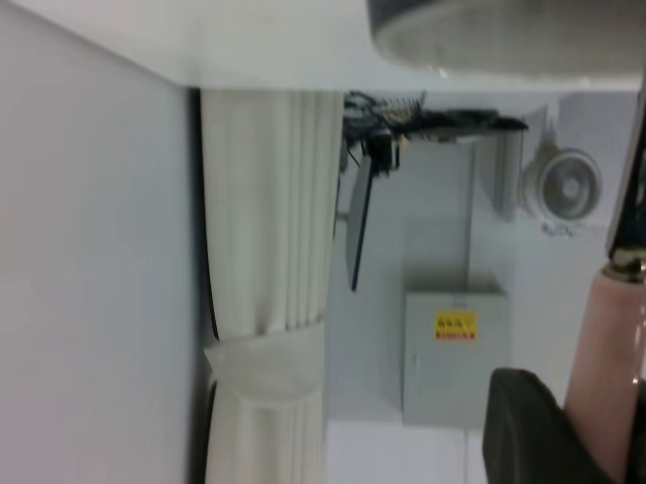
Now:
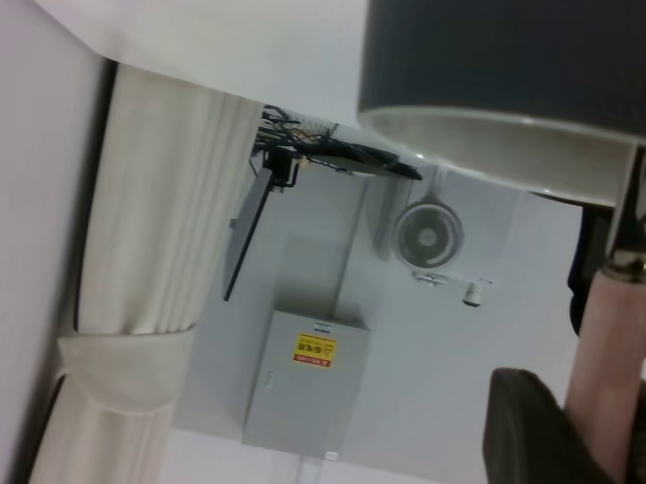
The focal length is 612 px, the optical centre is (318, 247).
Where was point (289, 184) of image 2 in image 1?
[393, 167]
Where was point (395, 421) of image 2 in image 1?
[556, 384]
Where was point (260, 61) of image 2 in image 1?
[319, 48]
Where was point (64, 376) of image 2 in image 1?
[215, 382]
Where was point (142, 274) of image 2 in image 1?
[263, 277]
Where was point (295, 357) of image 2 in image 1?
[437, 335]
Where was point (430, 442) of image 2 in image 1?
hidden
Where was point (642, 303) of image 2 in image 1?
moved
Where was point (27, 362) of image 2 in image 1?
[181, 374]
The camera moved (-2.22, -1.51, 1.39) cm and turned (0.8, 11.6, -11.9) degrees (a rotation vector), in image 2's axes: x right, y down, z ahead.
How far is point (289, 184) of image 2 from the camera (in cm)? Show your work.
Same point in image 1: (393, 167)
Lens distortion: small
With the camera's turn undone = (393, 167) rotated by (-0.8, -11.6, 11.9) degrees = (283, 180)
Shift in x = 283 − 289 = -6 px, too small to triangulate
Estimated depth ≈ 218.3 cm
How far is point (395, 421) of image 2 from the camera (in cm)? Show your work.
Same point in image 1: (556, 384)
Lens distortion: small
With the camera's turn undone = (556, 384) rotated by (-0.8, -11.6, 11.9) degrees = (392, 417)
Shift in y = 417 − 421 = -4 px, too small to triangulate
Estimated depth ≈ 295.9 cm
